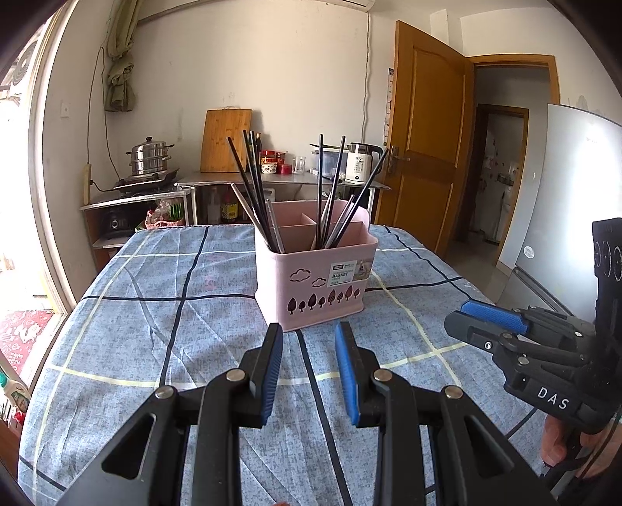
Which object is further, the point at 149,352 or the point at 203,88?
the point at 203,88

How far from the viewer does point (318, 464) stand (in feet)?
0.490

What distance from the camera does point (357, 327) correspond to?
305 mm

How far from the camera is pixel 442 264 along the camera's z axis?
48.7cm

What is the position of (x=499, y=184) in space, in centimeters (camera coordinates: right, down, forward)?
(298.8, -129.3, 266.0)

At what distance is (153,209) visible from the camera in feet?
3.719

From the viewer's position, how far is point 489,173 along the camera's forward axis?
255.9 centimetres

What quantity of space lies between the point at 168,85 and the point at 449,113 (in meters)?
1.930

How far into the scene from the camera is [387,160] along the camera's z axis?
4.304ft

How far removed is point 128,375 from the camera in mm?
191

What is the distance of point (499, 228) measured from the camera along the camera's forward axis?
2923 millimetres

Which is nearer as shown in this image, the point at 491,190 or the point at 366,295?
the point at 366,295

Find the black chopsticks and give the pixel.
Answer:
(259, 187)

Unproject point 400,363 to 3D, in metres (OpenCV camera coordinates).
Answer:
(0.111, 0.113, 0.253)

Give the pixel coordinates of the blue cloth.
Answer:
[156, 335]

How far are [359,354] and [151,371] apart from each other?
0.237 metres

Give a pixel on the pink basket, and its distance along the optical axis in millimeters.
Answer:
(315, 273), 273 millimeters

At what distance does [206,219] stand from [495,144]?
12.439 feet

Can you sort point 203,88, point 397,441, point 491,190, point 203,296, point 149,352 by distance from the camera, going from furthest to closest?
point 491,190 > point 203,88 > point 203,296 > point 149,352 > point 397,441

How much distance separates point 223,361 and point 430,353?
0.829 feet
